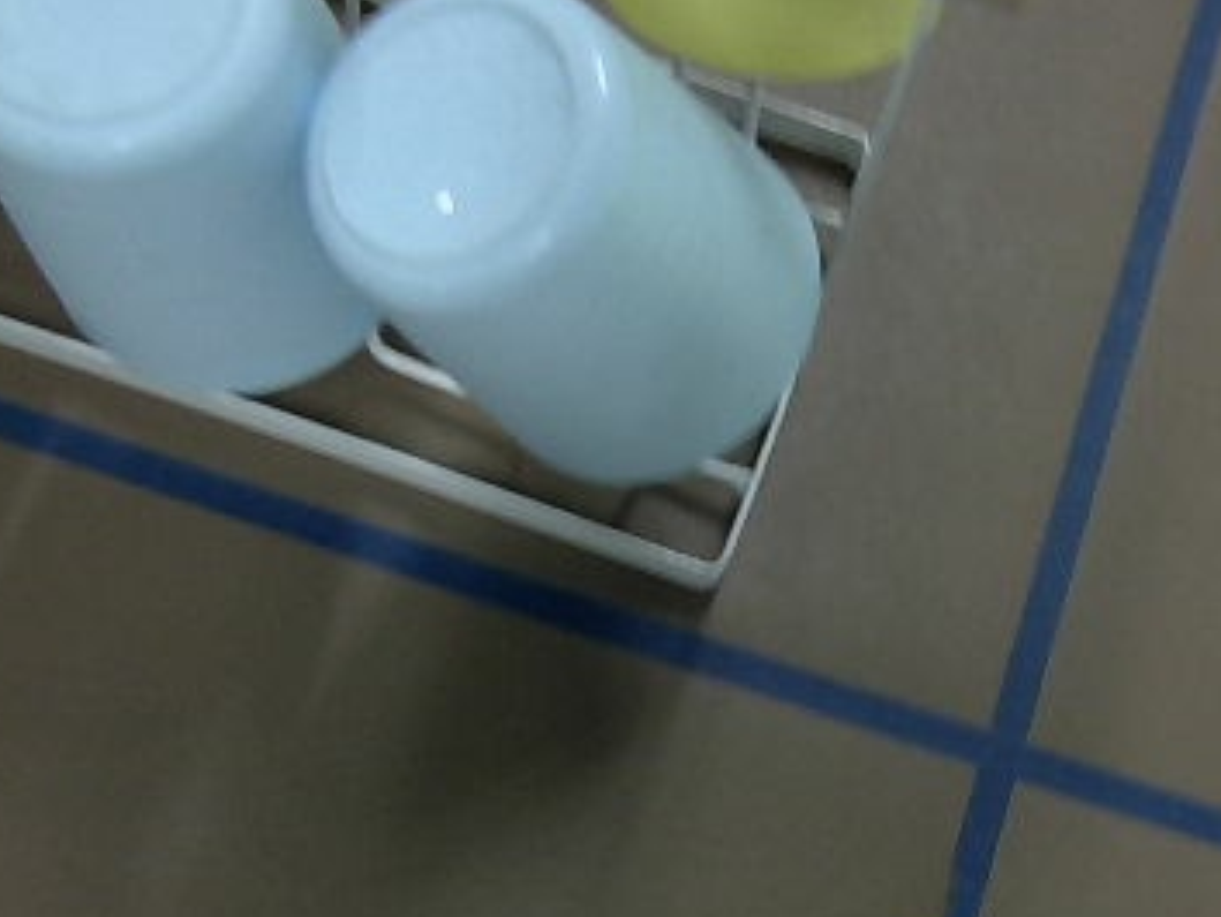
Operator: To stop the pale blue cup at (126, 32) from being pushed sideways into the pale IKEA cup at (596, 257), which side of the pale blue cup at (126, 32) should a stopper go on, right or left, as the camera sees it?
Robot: right
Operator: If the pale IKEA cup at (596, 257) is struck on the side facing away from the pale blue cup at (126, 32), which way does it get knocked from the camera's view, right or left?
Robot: left
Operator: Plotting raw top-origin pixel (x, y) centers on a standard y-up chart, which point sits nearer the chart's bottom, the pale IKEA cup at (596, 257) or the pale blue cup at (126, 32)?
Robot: the pale blue cup
